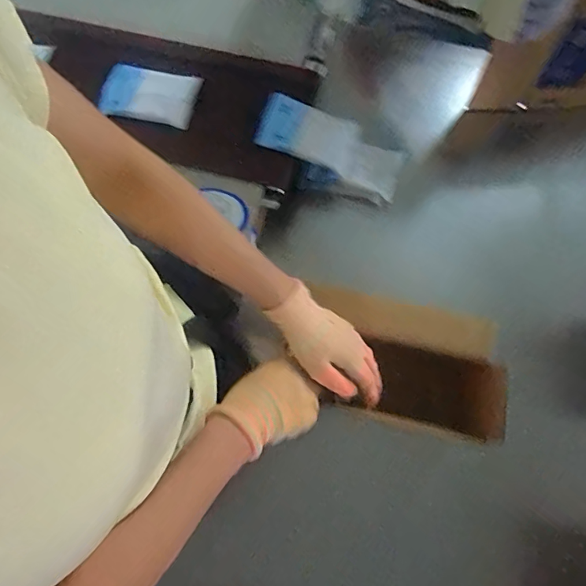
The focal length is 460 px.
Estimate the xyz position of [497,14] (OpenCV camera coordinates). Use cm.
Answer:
(26.8, -36.4, 60.1)

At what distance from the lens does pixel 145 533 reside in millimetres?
373

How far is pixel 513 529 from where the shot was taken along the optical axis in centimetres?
80.5

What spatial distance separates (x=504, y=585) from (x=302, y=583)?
1.068 feet

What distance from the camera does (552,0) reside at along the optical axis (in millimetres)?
529

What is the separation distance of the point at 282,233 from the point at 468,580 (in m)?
0.65

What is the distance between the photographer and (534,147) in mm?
752

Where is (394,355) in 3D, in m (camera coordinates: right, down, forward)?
(0.121, 0.074, 0.547)

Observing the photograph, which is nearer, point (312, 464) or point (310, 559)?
point (310, 559)

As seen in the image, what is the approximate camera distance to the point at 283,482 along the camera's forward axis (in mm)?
820

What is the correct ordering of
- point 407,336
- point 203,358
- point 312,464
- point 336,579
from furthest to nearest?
point 312,464 > point 336,579 > point 407,336 > point 203,358

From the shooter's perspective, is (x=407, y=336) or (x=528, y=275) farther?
(x=528, y=275)

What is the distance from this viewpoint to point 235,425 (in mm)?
439

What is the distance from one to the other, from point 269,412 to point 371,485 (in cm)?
47.3

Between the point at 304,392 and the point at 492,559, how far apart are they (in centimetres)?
55.9

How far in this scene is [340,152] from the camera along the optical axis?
0.67 m

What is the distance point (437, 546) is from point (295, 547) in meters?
0.24

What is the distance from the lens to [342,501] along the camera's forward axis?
2.665ft

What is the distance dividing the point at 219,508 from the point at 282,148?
0.59 meters

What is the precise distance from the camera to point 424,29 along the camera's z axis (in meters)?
0.85

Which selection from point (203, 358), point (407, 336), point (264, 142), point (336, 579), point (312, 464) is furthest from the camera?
point (312, 464)

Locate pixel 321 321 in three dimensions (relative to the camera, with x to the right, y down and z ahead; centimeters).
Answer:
(2.9, 2.9, 48.0)
